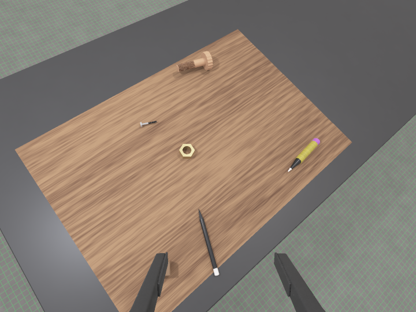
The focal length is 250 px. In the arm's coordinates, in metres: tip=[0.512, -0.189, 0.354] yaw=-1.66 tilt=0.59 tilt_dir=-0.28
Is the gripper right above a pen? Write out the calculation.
Pen: pixel (208, 244)
Going straight down, the gripper lands at: (191, 255)
Offset right in the picture ≈ 0.029 m
Offset up in the picture ≈ 0.017 m
Picture right, in the arm's axes = (cos(yaw), sin(yaw)) = (cos(-1.66), sin(-1.66)) = (-0.089, -0.996)
Picture up, in the arm's axes = (-sin(yaw), cos(yaw)) = (0.996, -0.089)
Move = offset right × picture right + offset up × picture up = 0.029 × (-0.089, -0.996) + 0.017 × (0.996, -0.089) = (0.014, -0.030) m
Goal = tip + move = (0.512, -0.189) + (0.014, -0.030) = (0.526, -0.219) m
Distance to move = √(0.014² + (-0.030)²) = 0.033 m
Lined up (within 0.02 m)? 0.033 ≥ 0.02, so no
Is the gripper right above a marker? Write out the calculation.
Marker: pixel (305, 153)
Going straight down, the gripper lands at: (191, 255)
Offset right in the picture ≈ 0.225 m
Offset up in the picture ≈ 0.191 m
Picture right, in the arm's axes = (cos(yaw), sin(yaw)) = (cos(-1.66), sin(-1.66)) = (-0.089, -0.996)
Picture up, in the arm's axes = (-sin(yaw), cos(yaw)) = (0.996, -0.089)
Move = offset right × picture right + offset up × picture up = 0.225 × (-0.089, -0.996) + 0.191 × (0.996, -0.089) = (0.170, -0.241) m
Goal = tip + move = (0.512, -0.189) + (0.170, -0.241) = (0.682, -0.430) m
Distance to move = √(0.170² + (-0.241)²) = 0.295 m
Lined up (within 0.02 m)? 0.295 ≥ 0.02, so no
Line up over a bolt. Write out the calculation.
Bolt: pixel (147, 123)
Going straight down, the gripper lands at: (191, 255)
Offset right in the picture ≈ -0.093 m
Offset up in the picture ≈ 0.241 m
Picture right, in the arm's axes = (cos(yaw), sin(yaw)) = (cos(-1.66), sin(-1.66)) = (-0.089, -0.996)
Picture up, in the arm's axes = (-sin(yaw), cos(yaw)) = (0.996, -0.089)
Move = offset right × picture right + offset up × picture up = -0.093 × (-0.089, -0.996) + 0.241 × (0.996, -0.089) = (0.248, 0.071) m
Goal = tip + move = (0.512, -0.189) + (0.248, 0.071) = (0.760, -0.118) m
Distance to move = √(0.248² + 0.071²) = 0.258 m
Lined up to begin with (within 0.02 m)? 0.258 ≥ 0.02, so no
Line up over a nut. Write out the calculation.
Nut: pixel (186, 146)
Going straight down, the gripper lands at: (191, 255)
Offset right in the picture ≈ -0.013 m
Offset up in the picture ≈ 0.194 m
Picture right, in the arm's axes = (cos(yaw), sin(yaw)) = (cos(-1.66), sin(-1.66)) = (-0.089, -0.996)
Picture up, in the arm's axes = (-sin(yaw), cos(yaw)) = (0.996, -0.089)
Move = offset right × picture right + offset up × picture up = -0.013 × (-0.089, -0.996) + 0.194 × (0.996, -0.089) = (0.194, -0.004) m
Goal = tip + move = (0.512, -0.189) + (0.194, -0.004) = (0.706, -0.193) m
Distance to move = √(0.194² + (-0.004)²) = 0.194 m
Lined up to begin with (within 0.02 m)? 0.194 ≥ 0.02, so no
